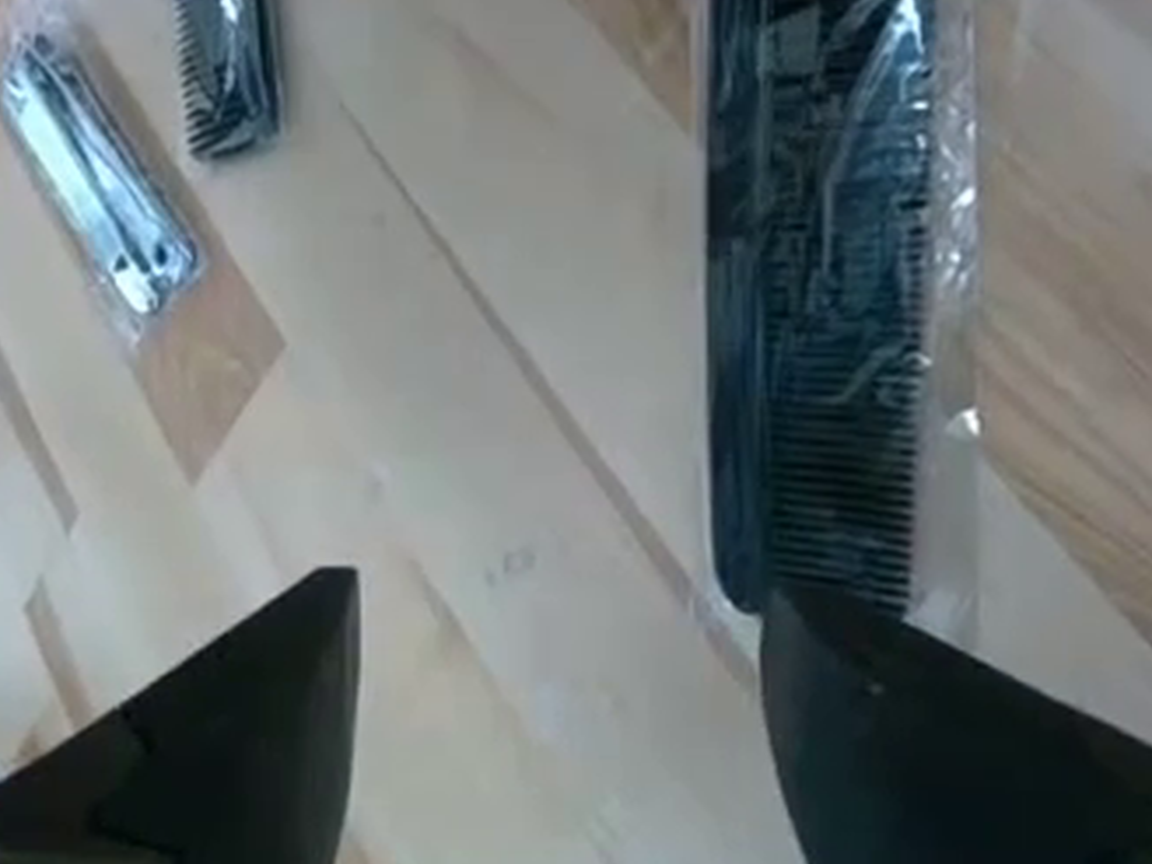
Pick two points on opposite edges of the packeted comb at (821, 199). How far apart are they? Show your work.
True span ≈ 2.9 cm
Edge pixels: (710, 198), (931, 201)
Span in pixels = √((931 − 710)² + (201 − 198)²) = 221 px
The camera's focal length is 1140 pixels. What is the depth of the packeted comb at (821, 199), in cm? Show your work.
Distance from the camera = focal length × true span / span in pixels = 1140 × 2.9 / 221 = 15.0 cm
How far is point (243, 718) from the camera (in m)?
0.073
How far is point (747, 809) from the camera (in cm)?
16.1
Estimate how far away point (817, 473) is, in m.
0.149
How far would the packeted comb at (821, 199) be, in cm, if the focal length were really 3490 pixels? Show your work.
Distance from the camera = focal length × true span / span in pixels = 3490 × 2.9 / 221 = 45.8 cm
